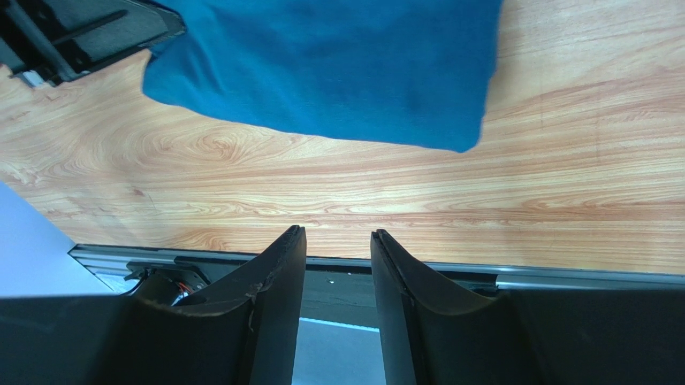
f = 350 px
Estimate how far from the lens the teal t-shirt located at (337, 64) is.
23.3 centimeters
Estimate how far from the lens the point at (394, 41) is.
21.2 centimeters
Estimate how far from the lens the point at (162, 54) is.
27.5 centimeters
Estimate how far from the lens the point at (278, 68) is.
24.8 centimeters
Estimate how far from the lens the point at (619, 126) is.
20.2 centimeters
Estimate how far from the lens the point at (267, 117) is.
28.2 centimeters
